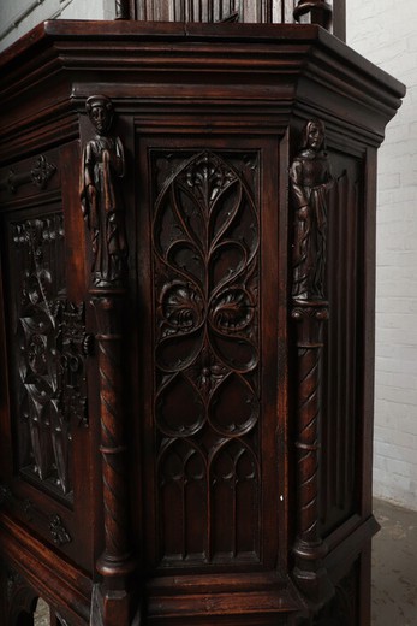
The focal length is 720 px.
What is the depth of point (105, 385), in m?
0.957
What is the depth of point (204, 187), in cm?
96.8
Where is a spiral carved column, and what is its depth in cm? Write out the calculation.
Location: (109, 355)
Opposite edges: (102, 95), (117, 622)
Size in the image = √((117 - 102)² + (622 - 95)²) = 527 px
Actual size ≈ 68.8 cm
Depth = focal length · actual size / size in the image = 720 · 68.8 / 527 = 94.0 cm
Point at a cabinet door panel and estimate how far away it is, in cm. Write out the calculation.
Location: (210, 354)
Opposite edges: (207, 141), (210, 567)
Size in the image = √((210 - 207)² + (567 - 141)²) = 426 px
Actual size ≈ 58.2 cm
Depth = focal length · actual size / size in the image = 720 · 58.2 / 426 = 98.4 cm
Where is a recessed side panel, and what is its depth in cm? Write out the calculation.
Location: (343, 344)
Opposite edges: (332, 529), (346, 157)
Size in the image = √((346 - 332)² + (529 - 157)²) = 372 px
Actual size ≈ 58.2 cm
Depth = focal length · actual size / size in the image = 720 · 58.2 / 372 = 112.6 cm
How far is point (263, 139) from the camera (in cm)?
96.0
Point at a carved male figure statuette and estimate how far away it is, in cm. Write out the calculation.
Location: (105, 196)
Opposite edges: (97, 95), (109, 285)
Size in the image = √((109 - 97)² + (285 - 95)²) = 190 px
Actual size ≈ 24.5 cm
Depth = focal length · actual size / size in the image = 720 · 24.5 / 190 = 92.8 cm
